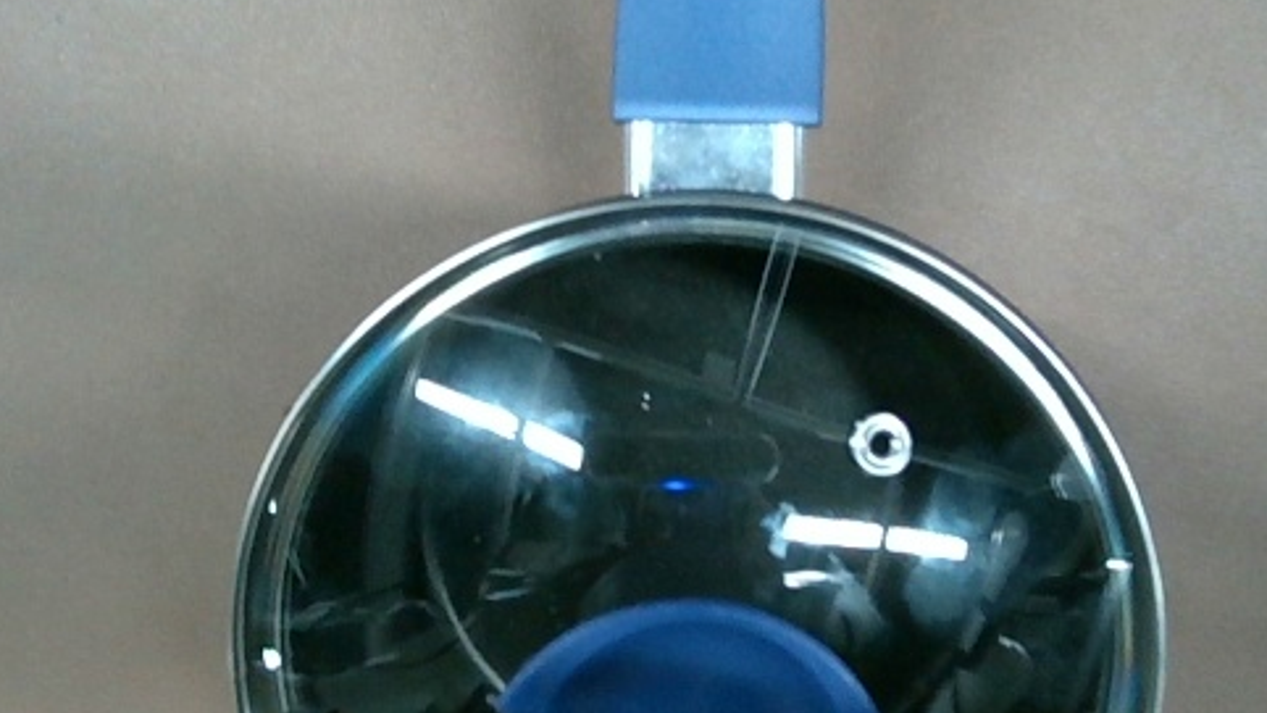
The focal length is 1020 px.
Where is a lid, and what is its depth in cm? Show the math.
Pixel: (732, 398)
Endpoints: (237, 601), (1157, 601)
Size in the image = 1157 − 237 = 920 px
Actual size ≈ 16.7 cm
Distance = focal length × actual size ÷ size in the image = 1020 × 16.7 ÷ 920 = 18.5 cm
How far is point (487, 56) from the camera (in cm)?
25.3
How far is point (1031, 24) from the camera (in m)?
0.248
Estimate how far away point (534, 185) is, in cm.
25.8
